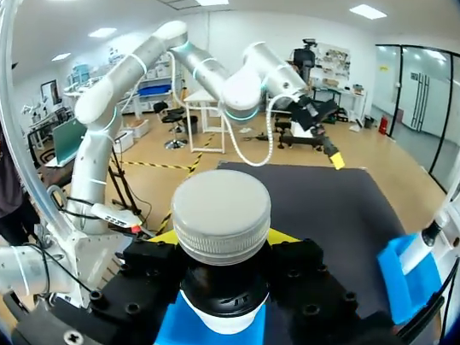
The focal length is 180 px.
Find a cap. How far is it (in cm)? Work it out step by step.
Pixel: (221, 207)
Opposite edges: (172, 217), (270, 217)
Apparent size = 270 − 172 = 98 px
True size ≈ 4.1 cm
Distance = focal length × true size ÷ apparent size = 180 × 4.1 ÷ 98 = 7.5 cm
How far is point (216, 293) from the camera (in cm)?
7.4
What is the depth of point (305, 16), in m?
2.84
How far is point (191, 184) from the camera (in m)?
0.08
